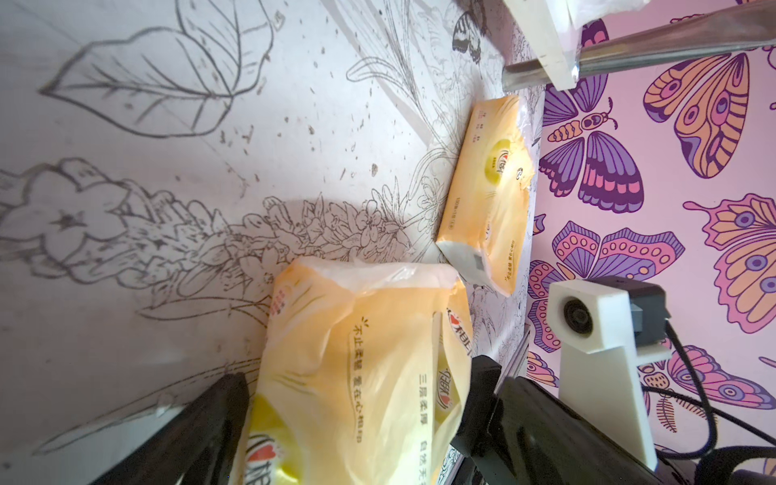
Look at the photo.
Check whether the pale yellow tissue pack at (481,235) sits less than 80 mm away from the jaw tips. no
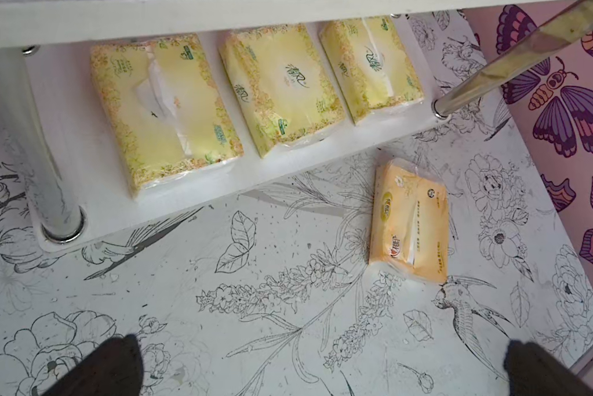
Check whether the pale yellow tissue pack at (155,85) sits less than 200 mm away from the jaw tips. no
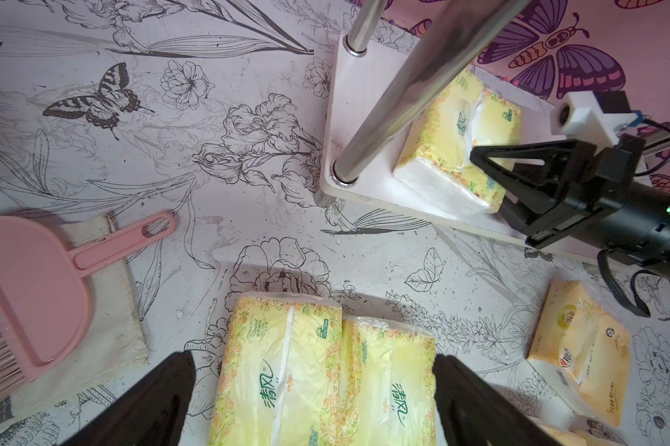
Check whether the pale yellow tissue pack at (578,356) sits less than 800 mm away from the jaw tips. yes
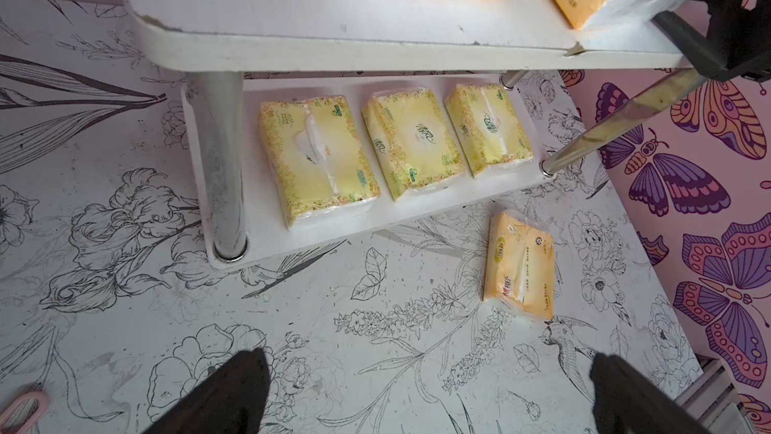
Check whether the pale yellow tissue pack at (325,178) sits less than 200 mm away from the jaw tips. no
